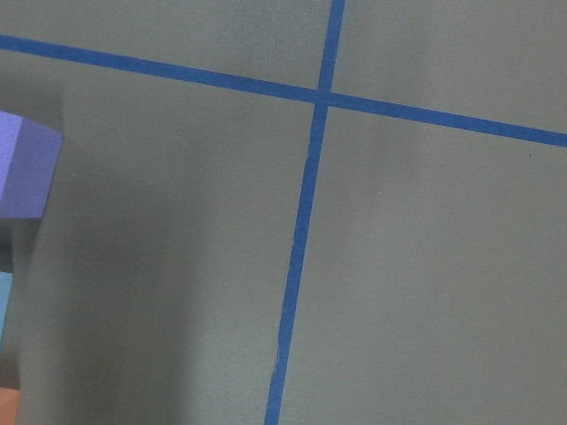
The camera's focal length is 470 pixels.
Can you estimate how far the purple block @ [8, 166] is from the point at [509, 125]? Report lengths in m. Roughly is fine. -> Roughly 0.34m in a straight line.
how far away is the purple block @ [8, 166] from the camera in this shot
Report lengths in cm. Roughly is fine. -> That's 27cm.
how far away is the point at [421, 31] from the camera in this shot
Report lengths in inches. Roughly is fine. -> The camera is 14in from the point at [421, 31].
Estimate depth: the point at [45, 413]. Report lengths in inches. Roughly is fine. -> About 13in from the camera.
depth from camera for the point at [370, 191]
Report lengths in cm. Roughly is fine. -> I'd estimate 35cm.
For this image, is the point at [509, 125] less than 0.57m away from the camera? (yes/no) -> Yes
